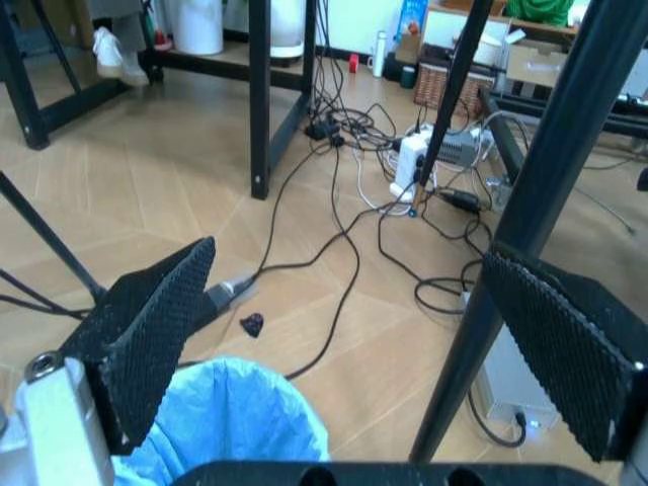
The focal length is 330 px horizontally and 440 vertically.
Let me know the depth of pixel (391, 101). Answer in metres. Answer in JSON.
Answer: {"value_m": 2.00}
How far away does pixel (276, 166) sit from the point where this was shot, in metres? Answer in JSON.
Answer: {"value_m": 1.30}
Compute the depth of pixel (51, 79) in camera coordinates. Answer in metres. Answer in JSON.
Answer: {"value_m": 1.70}
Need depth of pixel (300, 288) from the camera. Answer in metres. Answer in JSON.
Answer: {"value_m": 0.87}
